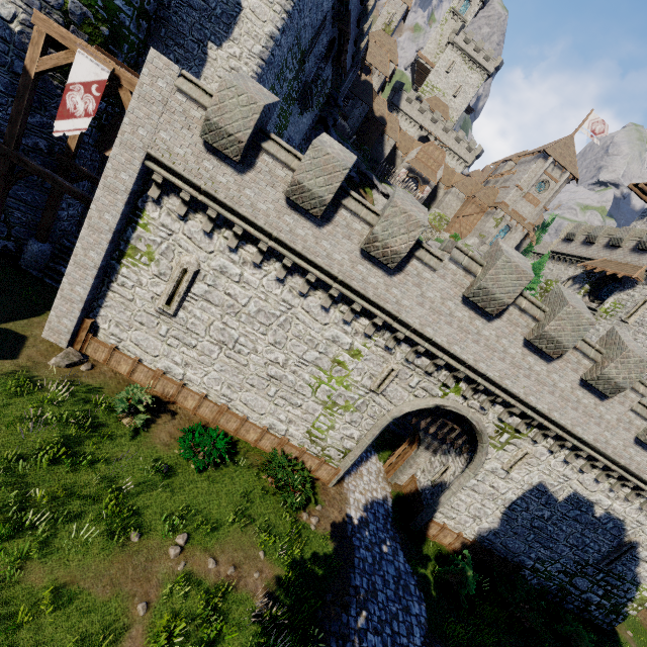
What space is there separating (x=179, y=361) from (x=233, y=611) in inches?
333

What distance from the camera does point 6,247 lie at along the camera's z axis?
15.1 meters

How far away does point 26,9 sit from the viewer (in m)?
11.4

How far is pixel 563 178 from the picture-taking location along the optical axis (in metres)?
46.5

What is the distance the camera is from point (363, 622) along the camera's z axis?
1079 cm

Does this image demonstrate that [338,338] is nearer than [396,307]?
No

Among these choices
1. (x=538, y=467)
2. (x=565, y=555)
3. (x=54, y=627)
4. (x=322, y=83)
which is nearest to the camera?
(x=54, y=627)

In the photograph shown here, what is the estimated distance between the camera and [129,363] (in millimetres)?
13172

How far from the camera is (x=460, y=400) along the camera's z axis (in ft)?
44.7

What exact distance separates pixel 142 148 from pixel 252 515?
1292cm

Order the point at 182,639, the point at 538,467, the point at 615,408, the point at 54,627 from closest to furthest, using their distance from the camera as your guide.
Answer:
the point at 54,627 → the point at 182,639 → the point at 615,408 → the point at 538,467

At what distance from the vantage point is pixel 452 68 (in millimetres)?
64125

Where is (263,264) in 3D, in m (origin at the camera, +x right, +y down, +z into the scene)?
(-2.21, -2.17, 11.88)

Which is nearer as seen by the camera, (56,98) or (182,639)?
(182,639)

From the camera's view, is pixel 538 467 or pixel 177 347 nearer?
pixel 177 347

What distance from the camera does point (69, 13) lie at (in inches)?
471

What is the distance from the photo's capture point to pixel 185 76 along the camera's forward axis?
9.57m

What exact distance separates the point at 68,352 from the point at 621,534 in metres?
26.5

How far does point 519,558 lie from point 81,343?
75.7ft

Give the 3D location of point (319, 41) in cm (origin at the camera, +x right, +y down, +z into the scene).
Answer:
(-22, -1738, 1997)

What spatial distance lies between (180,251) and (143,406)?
6.28m

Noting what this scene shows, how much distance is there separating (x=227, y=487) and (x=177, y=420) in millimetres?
3458

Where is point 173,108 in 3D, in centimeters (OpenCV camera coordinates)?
(-456, -653, 984)
